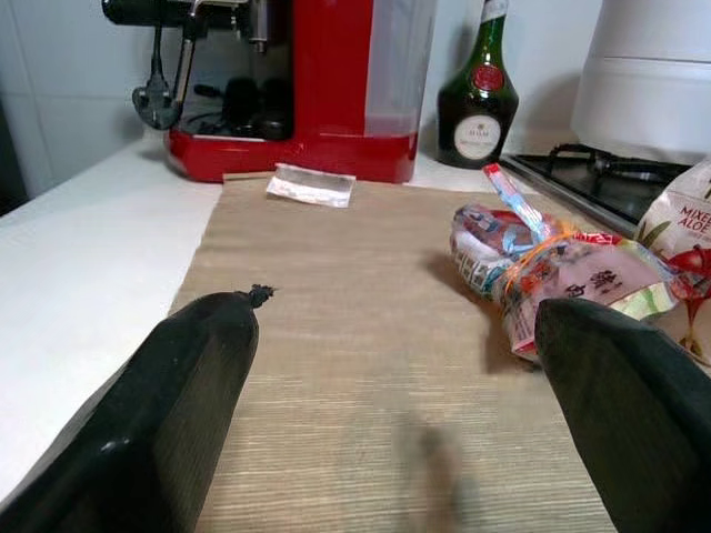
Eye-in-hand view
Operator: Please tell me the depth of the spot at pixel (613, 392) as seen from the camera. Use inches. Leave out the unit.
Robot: 2.9
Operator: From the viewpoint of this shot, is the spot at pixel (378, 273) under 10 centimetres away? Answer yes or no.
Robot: No
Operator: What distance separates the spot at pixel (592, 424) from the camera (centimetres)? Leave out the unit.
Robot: 8.1
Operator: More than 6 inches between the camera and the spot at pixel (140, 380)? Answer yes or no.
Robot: No
